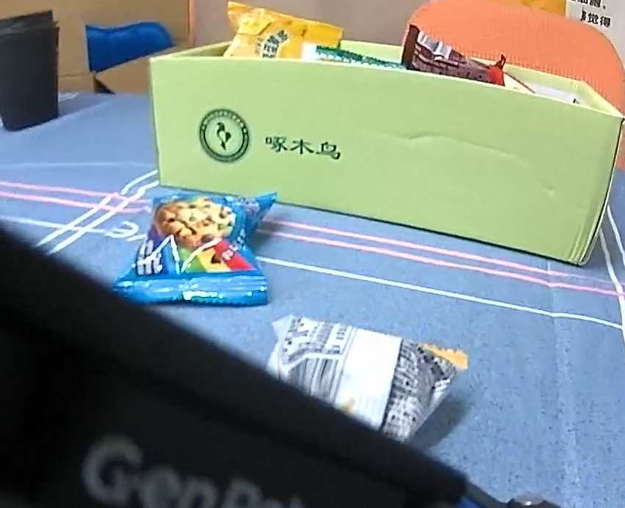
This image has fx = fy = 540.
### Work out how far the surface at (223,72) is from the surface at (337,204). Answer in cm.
10.9

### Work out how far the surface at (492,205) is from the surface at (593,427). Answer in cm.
15.3

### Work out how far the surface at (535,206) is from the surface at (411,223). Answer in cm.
7.6

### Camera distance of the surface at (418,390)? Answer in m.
0.158

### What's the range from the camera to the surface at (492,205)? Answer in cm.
30.6

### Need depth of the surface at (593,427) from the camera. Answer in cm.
18.5

